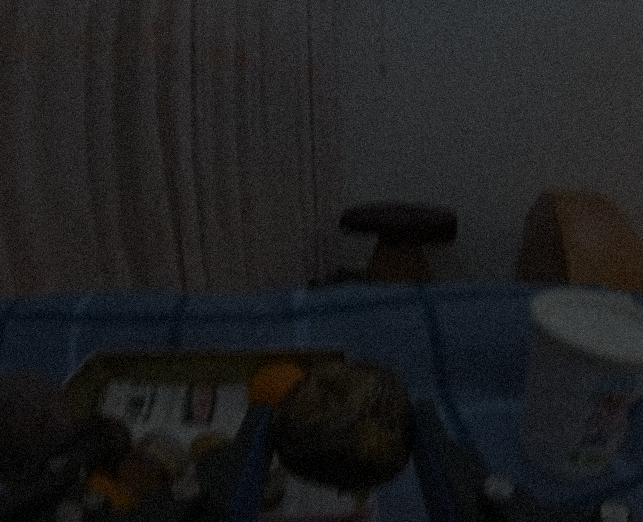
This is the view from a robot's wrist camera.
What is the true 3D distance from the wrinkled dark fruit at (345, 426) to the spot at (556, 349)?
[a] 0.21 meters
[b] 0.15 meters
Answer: [b]
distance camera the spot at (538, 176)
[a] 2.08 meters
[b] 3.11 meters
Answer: [a]
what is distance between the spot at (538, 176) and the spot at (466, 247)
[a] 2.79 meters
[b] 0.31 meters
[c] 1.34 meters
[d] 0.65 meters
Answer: [d]
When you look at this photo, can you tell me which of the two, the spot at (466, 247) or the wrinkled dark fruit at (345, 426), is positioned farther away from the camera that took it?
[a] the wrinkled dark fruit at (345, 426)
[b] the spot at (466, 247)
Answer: [b]
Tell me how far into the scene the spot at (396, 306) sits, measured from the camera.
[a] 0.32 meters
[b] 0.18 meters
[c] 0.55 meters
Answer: [a]
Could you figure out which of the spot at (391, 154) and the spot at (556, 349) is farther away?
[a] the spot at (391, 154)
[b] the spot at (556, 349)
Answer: [a]
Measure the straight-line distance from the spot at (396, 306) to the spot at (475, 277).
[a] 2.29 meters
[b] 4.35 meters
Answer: [a]
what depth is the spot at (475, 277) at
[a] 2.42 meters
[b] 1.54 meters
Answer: [a]
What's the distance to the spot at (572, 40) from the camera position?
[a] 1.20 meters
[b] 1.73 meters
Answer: [b]
